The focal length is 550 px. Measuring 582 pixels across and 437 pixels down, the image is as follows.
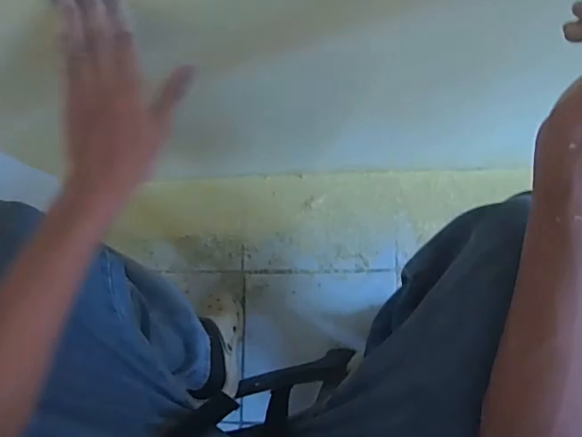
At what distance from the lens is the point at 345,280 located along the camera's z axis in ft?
3.441

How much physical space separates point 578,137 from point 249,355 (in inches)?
34.05

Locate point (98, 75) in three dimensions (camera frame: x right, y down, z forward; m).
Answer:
(-0.162, -0.122, 0.434)

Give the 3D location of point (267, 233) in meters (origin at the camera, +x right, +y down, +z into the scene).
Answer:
(-0.046, 0.029, 1.073)

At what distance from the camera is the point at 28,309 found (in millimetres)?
384

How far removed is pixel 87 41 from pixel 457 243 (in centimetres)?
36.6

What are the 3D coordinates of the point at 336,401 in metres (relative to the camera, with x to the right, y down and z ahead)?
(0.045, 0.165, 0.476)

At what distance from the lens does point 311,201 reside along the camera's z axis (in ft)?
3.539

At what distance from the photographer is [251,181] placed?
43.37 inches

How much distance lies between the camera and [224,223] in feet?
3.550

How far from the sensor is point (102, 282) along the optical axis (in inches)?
21.24

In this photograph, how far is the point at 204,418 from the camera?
1.527ft

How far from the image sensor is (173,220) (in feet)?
3.611

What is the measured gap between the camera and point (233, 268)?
3.520ft
